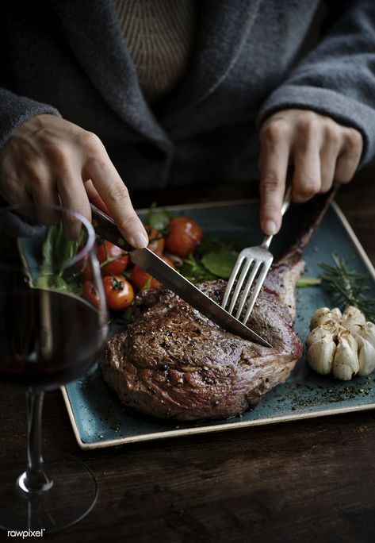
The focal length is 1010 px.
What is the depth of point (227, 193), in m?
0.971
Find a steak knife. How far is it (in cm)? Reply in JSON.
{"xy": [171, 279], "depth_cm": 73.5}
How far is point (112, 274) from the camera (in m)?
0.826
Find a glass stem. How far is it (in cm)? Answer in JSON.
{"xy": [34, 448], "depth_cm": 63.1}
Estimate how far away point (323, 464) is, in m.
0.685
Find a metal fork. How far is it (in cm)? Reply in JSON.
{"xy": [251, 271], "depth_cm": 77.6}
